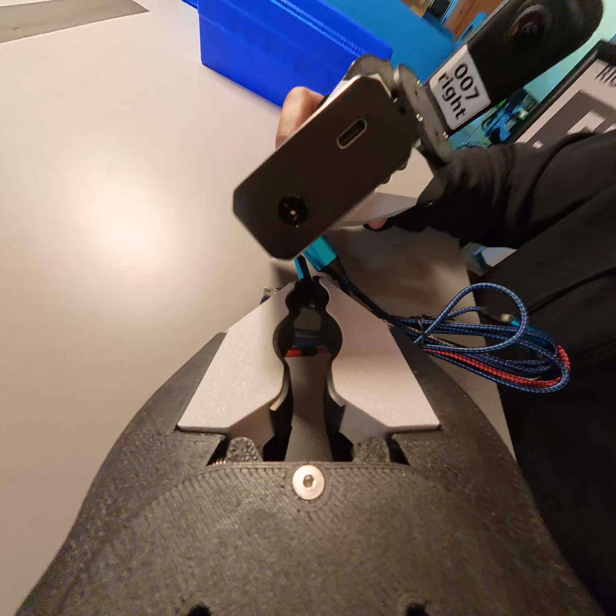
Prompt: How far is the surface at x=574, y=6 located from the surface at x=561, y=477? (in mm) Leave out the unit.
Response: 316

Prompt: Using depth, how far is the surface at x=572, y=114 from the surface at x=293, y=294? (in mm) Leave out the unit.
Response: 786

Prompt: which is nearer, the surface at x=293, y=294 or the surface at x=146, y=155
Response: surface at x=293, y=294

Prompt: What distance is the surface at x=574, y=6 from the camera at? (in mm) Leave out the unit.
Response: 128

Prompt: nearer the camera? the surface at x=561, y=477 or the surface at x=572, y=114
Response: surface at x=561, y=477

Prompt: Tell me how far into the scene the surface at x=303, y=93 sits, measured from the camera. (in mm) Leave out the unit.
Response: 171

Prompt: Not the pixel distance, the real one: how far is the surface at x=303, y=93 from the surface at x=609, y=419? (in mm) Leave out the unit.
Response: 334

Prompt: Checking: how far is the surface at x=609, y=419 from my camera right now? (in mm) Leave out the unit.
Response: 203

